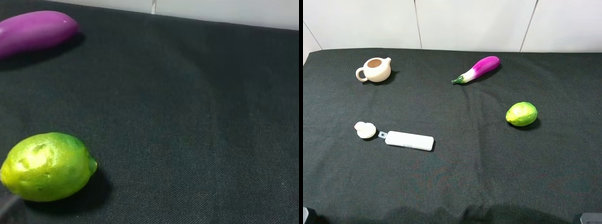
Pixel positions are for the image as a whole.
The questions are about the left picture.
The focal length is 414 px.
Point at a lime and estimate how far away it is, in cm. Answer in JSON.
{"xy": [48, 166], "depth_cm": 37.8}
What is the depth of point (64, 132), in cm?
47.6
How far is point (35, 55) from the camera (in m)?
0.56
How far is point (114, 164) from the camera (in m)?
0.45
